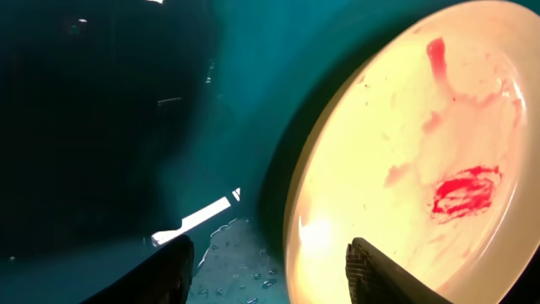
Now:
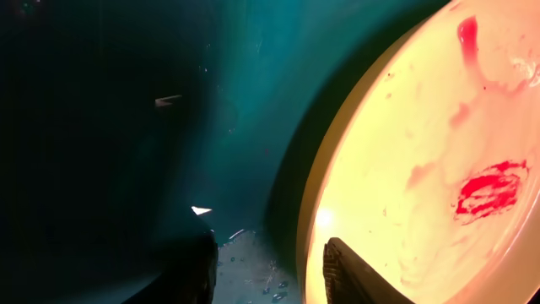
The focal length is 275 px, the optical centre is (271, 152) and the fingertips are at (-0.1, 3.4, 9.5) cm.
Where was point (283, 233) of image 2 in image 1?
[272, 223]
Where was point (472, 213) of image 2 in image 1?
[448, 213]
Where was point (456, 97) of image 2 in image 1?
[427, 106]
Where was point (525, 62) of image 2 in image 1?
[491, 77]
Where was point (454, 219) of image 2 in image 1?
[431, 218]
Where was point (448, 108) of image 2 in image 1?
[421, 115]
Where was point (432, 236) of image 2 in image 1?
[410, 232]
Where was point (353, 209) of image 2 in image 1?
[332, 203]
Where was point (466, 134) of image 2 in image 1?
[439, 140]
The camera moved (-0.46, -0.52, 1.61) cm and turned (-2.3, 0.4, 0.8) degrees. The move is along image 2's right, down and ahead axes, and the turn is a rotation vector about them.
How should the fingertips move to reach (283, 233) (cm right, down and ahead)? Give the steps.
Same point in image 1: (272, 223)
Lens distortion: small
Corrected for the turn = (272, 223) rotated by (2.3, -0.4, -0.8) degrees = (271, 211)
Parallax in y = 211 - 233 = -22 px
Pixels from centre = 211 - 152 = 59 px
Depth = (focal length * move down - pixels from centre * move ahead) / parallax = (275 * (-0.52) - 59 * 1.61) / (-22) = (-143 - 94.99) / (-22) = -237.99 / (-22) = 10.8 cm
Right of the camera = (x - centre x) * depth / focal length = (283 - 271) * 10.8 / 275 = 0.5 cm
Down from the camera = (y - centre y) * depth / focal length = (233 - 152) * 10.8 / 275 = 3.2 cm
From the fingertips = (right, down, depth) - fingertips = (0.5, 3.2, 10.8) - (-0.1, 3.4, 9.5) = (0.6, -0.2, 1.3) cm
Is that point where the fingertips would close? maybe
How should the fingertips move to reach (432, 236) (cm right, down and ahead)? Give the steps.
Same point in image 1: (410, 232)
Lens distortion: small
Corrected for the turn = (410, 232) rotated by (2.3, -0.4, -0.8) degrees = (407, 218)
Parallax in x = 407 - 432 = -25 px
Pixels from centre = 407 - 271 = 136 px
Depth = (focal length * move right - pixels from centre * move ahead) / parallax = (275 * (-0.46) - 136 * 1.61) / (-25) = (-126.5 - 218.96) / (-25) = -345.46 / (-25) = 13.8 cm
Right of the camera = (x - centre x) * depth / focal length = (432 - 271) * 13.8 / 275 = 8.1 cm
Down from the camera = (y - centre y) * depth / focal length = (236 - 152) * 13.8 / 275 = 4.2 cm
From the fingertips = (right, down, depth) - fingertips = (8.1, 4.2, 13.8) - (-0.1, 3.4, 9.5) = (8.2, 0.8, 4.3) cm
Is that point where the fingertips would close? no
